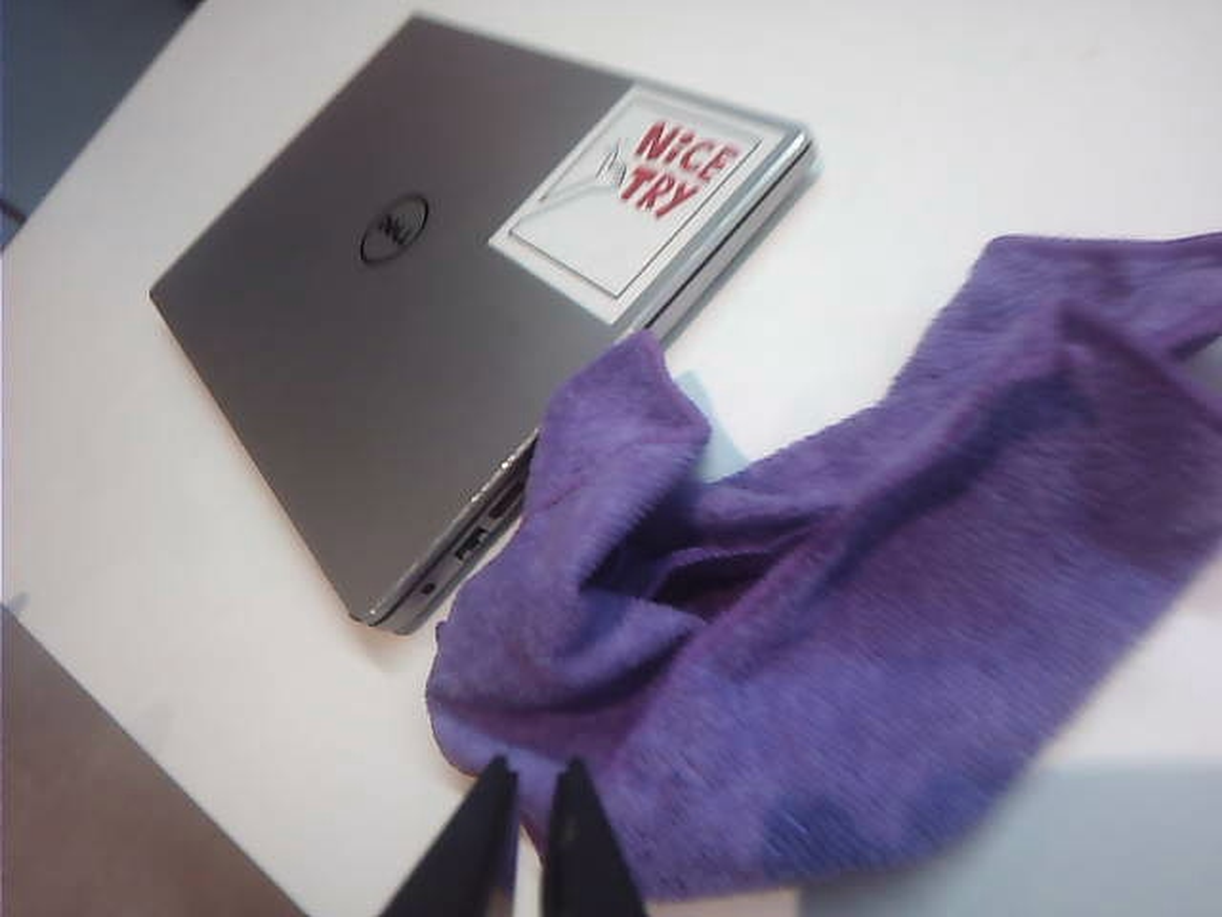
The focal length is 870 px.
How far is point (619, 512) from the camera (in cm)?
21.2
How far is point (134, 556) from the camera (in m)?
0.411
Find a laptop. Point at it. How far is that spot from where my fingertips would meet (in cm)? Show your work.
Where the fingertips would meet: at (540, 794), depth ~ 9.6 cm
Laptop: at (382, 323), depth ~ 36.6 cm
Ahead = object depth - fingertip depth = 36.6 - 9.6 = 27.0 cm
Right of the fingertips ~ -9.2 cm
Down from the fingertips ~ -9.3 cm
Distance = sqrt(ahead**2 + right**2 + down**2) = sqrt(27.0**2 + (-9.2)**2 + (-9.3)**2) = 30.0 cm
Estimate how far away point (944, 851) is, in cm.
19.1
